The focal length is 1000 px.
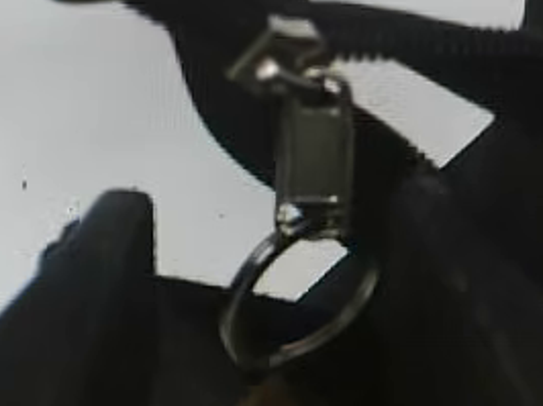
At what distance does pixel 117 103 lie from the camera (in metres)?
0.371

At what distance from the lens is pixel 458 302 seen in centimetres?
9.2

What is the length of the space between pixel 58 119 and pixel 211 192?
0.069 metres

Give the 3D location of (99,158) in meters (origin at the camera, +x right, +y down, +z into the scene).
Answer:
(-0.063, -0.016, 0.365)

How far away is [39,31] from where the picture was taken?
39.0 cm

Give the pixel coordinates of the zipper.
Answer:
[309, 158]

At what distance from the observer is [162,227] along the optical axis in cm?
35.0

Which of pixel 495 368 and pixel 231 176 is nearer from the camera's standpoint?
pixel 495 368

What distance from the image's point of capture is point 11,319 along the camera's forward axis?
0.298ft

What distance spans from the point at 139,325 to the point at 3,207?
268mm

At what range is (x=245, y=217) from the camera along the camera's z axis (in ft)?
1.125

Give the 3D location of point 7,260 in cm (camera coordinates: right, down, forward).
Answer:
(-9.2, 1.9, 35.8)

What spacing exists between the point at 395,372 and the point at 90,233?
0.126 ft

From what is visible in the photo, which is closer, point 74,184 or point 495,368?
point 495,368

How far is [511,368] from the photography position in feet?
0.269

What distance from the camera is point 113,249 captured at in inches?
3.99
